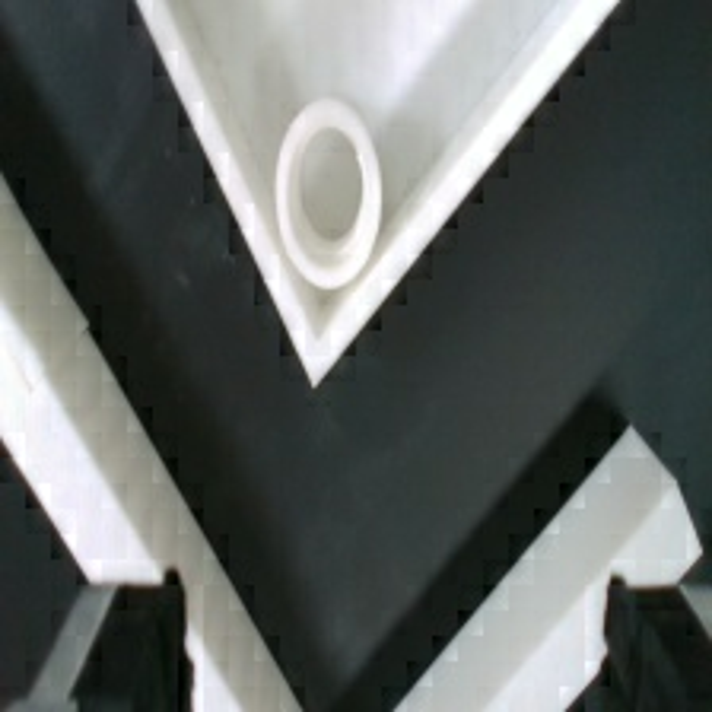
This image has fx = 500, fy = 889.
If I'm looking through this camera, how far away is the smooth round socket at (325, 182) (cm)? ~17.9 centimetres
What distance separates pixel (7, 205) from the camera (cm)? ~17.1 centimetres
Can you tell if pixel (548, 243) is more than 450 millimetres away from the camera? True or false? False
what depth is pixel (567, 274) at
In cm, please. ~18.9 centimetres
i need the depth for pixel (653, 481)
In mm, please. ~179 millimetres
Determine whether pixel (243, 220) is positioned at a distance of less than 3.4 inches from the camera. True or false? False
